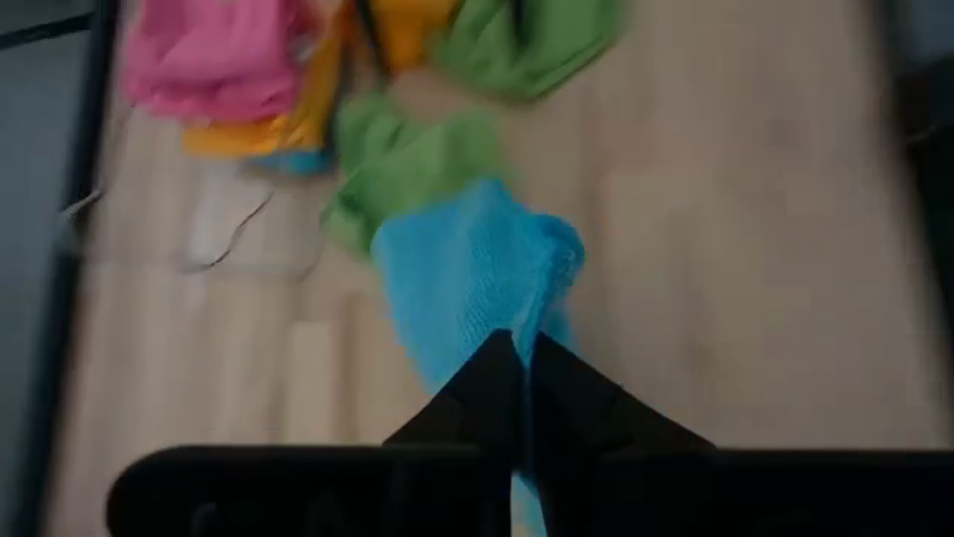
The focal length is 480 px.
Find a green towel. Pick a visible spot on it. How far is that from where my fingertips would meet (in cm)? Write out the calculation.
Where the fingertips would meet: at (525, 357), depth ≈ 11.0 cm
Green towel: at (571, 24), depth ≈ 38.7 cm
Forward = object depth - fingertip depth = 38.7 - 11.0 = 27.7 cm
Right of the fingertips ≈ 6.3 cm
Down from the fingertips ≈ -21.9 cm
Total distance = √(forward² + right² + down²) = √(27.7² + 6.3² + (-21.9)²) = 35.9 cm
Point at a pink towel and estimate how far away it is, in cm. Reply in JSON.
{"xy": [210, 64], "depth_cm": 36.2}
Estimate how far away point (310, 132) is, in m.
0.397
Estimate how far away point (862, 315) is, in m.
0.319
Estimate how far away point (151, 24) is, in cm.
37.4
